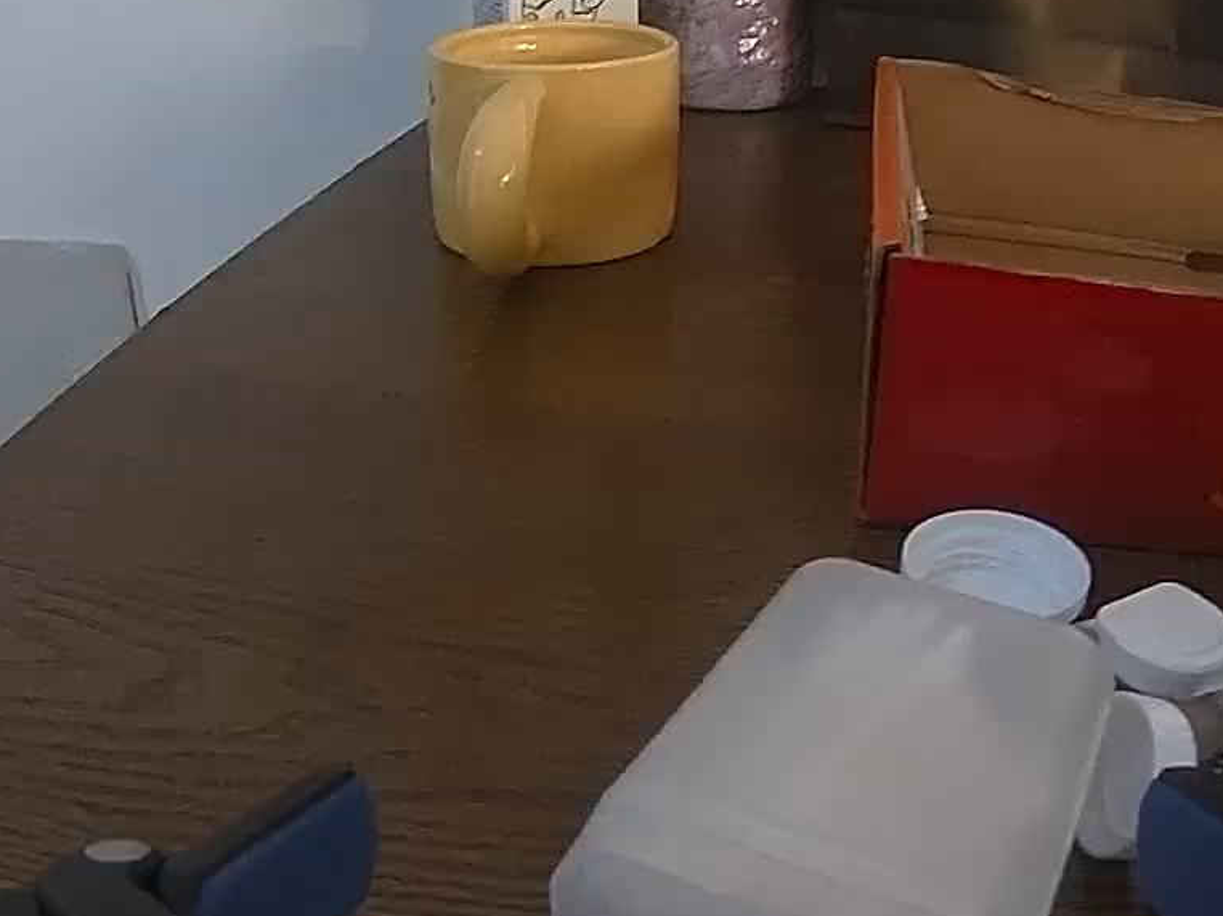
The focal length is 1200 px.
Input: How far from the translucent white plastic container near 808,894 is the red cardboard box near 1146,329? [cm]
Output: 16 centimetres
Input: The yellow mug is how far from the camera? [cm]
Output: 40 centimetres
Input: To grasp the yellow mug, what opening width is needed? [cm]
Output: 9 centimetres
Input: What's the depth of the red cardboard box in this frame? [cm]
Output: 25 centimetres
